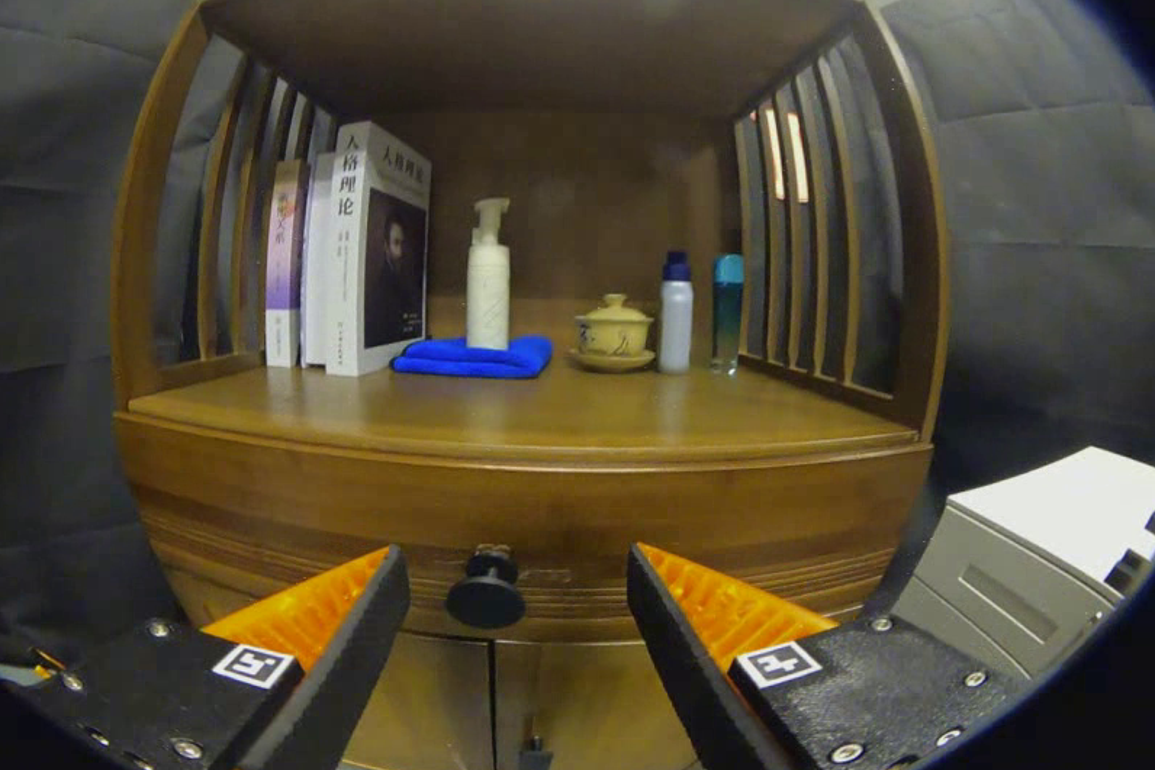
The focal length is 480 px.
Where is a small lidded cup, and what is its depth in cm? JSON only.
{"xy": [614, 331], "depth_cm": 46.2}
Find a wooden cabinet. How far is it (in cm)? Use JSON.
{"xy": [520, 508], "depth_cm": 22.8}
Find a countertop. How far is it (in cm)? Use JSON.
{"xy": [520, 414], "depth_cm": 30.3}
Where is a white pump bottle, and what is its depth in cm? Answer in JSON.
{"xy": [489, 283], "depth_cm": 48.1}
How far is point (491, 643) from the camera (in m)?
0.24
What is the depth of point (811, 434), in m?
0.24
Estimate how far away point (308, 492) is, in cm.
23.3
